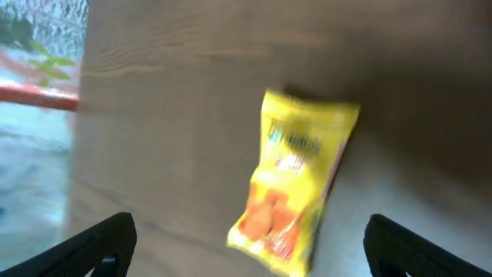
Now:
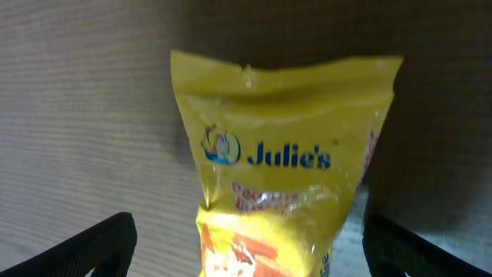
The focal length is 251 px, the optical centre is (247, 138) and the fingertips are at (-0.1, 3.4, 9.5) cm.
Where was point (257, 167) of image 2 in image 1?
[288, 145]
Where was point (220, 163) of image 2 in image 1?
[273, 141]
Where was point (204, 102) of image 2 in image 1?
[274, 111]
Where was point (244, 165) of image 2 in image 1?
[283, 143]
